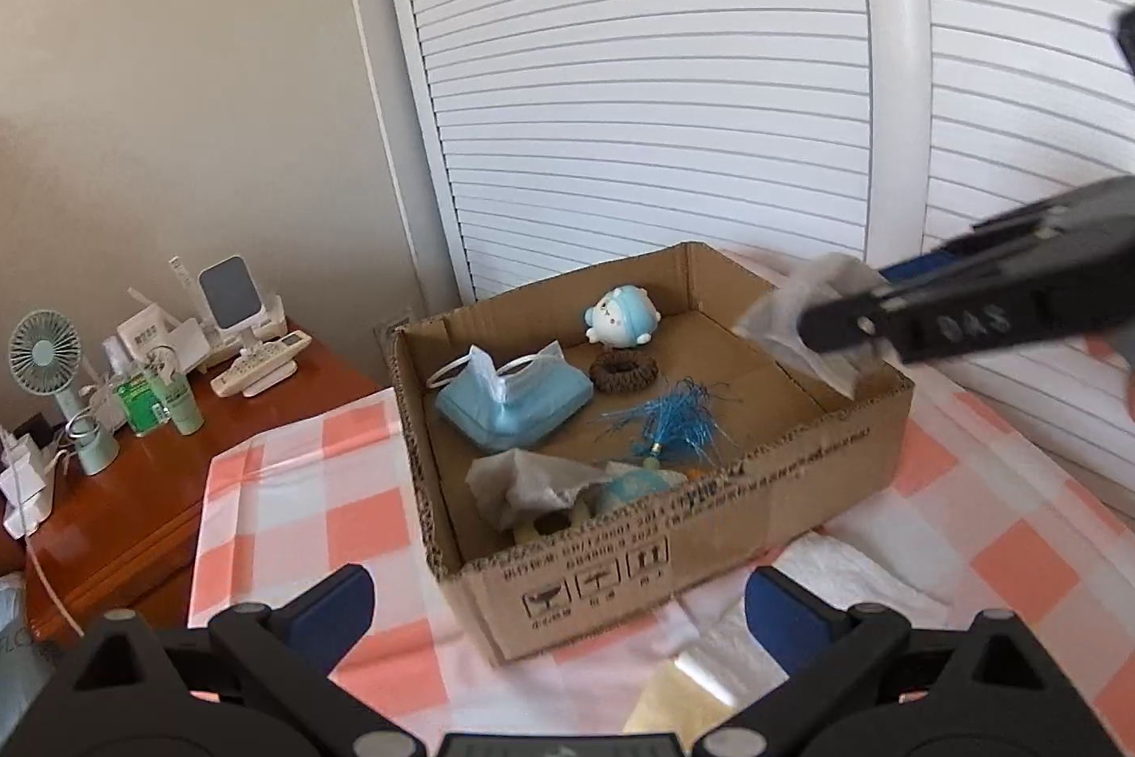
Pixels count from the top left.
Camera-wise, the wooden nightstand or the open cardboard box, which is closer?
[A] the open cardboard box [B] the wooden nightstand
Answer:
A
The small blue-and-white plush less wide than 80 mm?
[A] No [B] Yes
Answer:
B
Identify the one closer to the camera: the crumpled grey sachet or the small blue-and-white plush.
[A] the small blue-and-white plush [B] the crumpled grey sachet
Answer:
B
depth from camera for the brown scrunchie
[A] 404 mm [B] 1185 mm [C] 578 mm [D] 827 mm
Answer:
A
